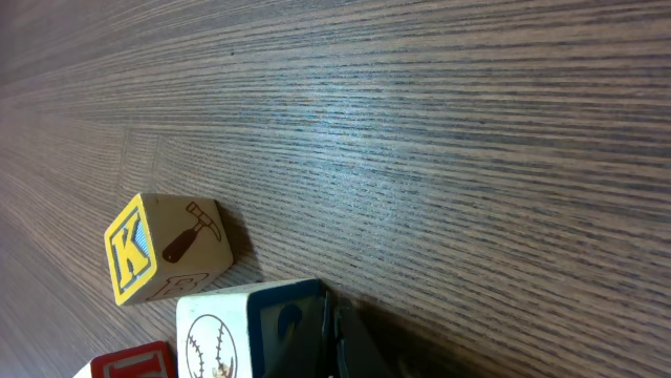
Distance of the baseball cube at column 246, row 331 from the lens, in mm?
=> 78 millimeters
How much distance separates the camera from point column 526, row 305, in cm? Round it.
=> 7 centimeters
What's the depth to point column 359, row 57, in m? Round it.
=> 0.11 meters
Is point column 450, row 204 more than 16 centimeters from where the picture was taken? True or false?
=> false
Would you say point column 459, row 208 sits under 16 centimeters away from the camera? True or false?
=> true
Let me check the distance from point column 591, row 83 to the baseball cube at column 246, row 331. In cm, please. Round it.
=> 9 centimeters
